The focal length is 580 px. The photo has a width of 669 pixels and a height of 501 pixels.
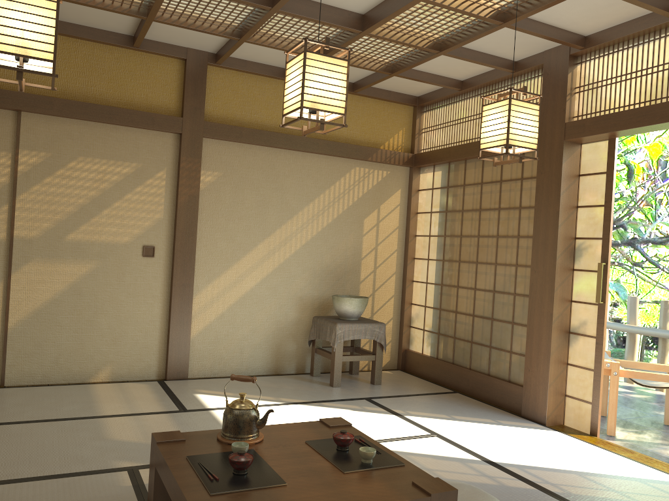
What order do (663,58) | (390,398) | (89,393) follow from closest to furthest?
(663,58), (89,393), (390,398)

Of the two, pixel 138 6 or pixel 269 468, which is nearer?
pixel 269 468

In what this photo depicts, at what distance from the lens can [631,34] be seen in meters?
4.04

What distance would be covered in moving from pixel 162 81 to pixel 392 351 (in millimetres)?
3602

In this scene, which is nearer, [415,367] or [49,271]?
[49,271]

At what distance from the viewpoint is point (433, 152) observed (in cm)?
602

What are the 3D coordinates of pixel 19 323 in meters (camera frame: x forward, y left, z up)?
(4.72, 2.57, -0.60)

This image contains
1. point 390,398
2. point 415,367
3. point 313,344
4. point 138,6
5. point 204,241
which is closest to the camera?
point 138,6

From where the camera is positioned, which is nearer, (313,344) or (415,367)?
(313,344)

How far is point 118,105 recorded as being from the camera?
5013 mm

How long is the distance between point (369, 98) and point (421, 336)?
8.52 feet

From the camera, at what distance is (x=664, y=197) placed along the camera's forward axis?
370 inches

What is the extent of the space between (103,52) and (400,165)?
3093mm

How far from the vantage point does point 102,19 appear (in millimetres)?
4654

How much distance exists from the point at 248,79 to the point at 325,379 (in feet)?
9.77

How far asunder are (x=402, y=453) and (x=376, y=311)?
2.65 meters

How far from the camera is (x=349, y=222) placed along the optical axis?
19.9ft

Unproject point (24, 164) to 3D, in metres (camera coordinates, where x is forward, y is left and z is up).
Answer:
(4.71, 2.52, 0.70)

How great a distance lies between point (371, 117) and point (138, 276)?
288 centimetres

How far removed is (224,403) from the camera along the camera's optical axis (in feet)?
14.9

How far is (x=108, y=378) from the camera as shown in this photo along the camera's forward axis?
504 cm

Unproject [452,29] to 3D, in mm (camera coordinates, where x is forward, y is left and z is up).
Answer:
(4394, -894, 1682)

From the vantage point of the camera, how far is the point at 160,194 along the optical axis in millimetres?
5196
